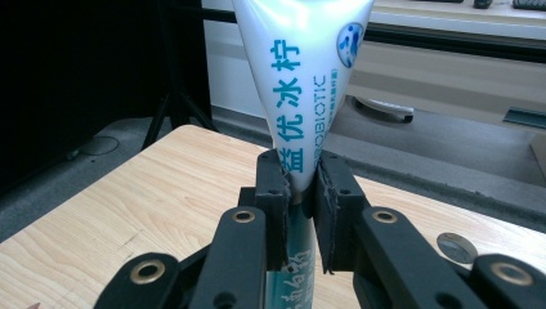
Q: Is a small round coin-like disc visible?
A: yep
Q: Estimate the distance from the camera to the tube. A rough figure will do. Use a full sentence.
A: From the lens, the tube is about 3 inches away.
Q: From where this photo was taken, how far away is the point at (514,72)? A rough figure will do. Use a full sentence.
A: Looking through the camera, the point at (514,72) is about 42 inches away.
